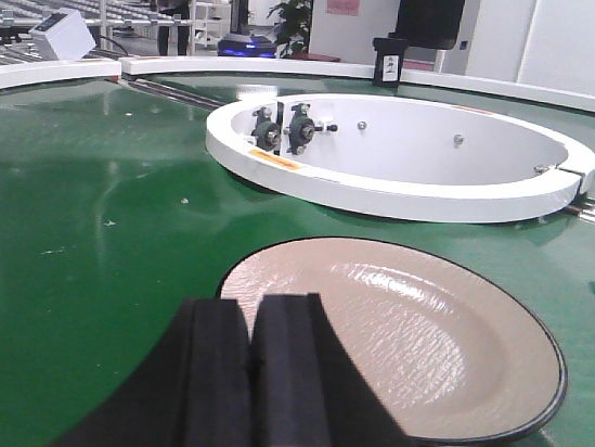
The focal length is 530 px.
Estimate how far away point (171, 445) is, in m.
0.074
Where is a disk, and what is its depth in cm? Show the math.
Pixel: (401, 334)
Edges: (280, 243), (545, 423)
Size in the image = √((545 − 280)² + (423 − 243)²) = 320 px
Actual size ≈ 21.6 cm
Distance from the camera = focal length × actual size ÷ size in the image = 530 × 21.6 ÷ 320 = 35.8 cm
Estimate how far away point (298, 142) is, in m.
1.077
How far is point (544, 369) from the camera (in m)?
0.314
